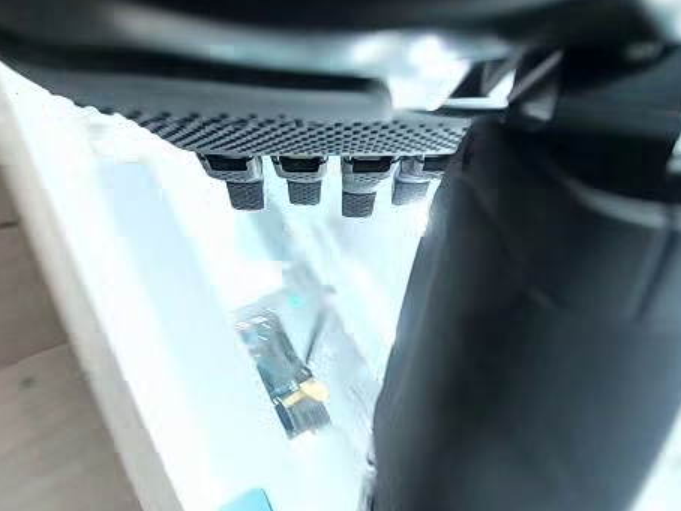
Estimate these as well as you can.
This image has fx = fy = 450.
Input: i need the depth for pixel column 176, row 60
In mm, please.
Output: 50
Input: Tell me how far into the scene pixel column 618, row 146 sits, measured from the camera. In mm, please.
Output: 48
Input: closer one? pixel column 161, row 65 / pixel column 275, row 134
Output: pixel column 161, row 65
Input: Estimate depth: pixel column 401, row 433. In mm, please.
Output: 64
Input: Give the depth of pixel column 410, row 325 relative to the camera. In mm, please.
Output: 65
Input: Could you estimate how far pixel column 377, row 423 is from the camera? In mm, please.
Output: 72
